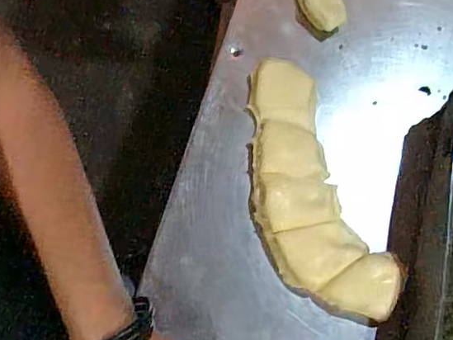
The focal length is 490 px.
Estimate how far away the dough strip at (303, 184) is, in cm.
43.0
